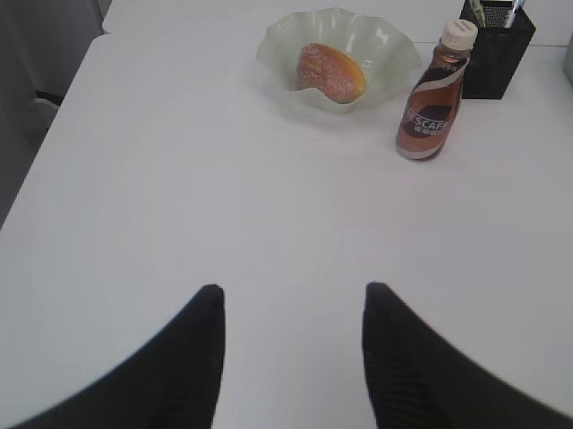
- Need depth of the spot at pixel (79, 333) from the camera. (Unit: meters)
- Approx. 0.392 meters
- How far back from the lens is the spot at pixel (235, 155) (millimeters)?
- Approx. 538 millimeters
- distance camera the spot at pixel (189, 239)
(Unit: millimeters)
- Approx. 458 millimeters
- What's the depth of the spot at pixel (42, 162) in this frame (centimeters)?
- Approx. 52.2 centimeters
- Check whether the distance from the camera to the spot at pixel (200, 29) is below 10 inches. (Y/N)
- N
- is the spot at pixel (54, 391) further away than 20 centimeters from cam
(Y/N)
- Y
